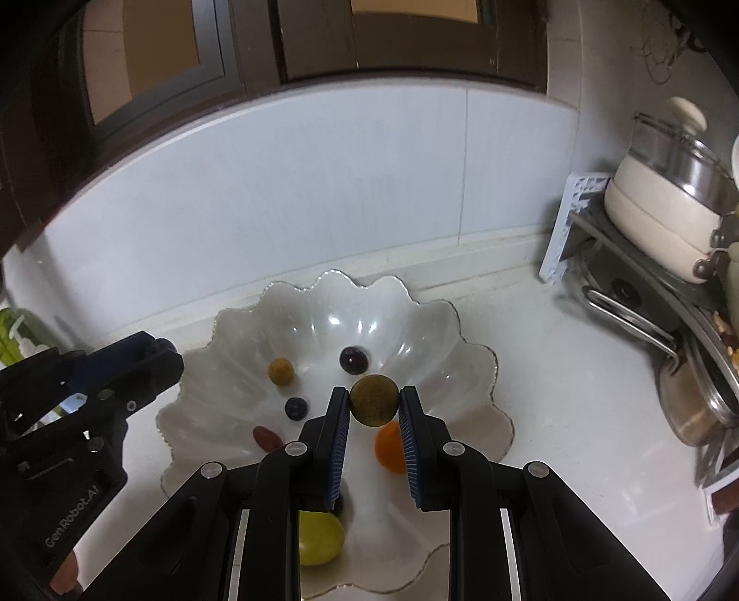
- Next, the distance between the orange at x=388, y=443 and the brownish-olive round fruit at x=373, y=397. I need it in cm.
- I'd say 10.8 centimetres.
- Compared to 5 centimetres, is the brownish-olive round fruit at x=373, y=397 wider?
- nope
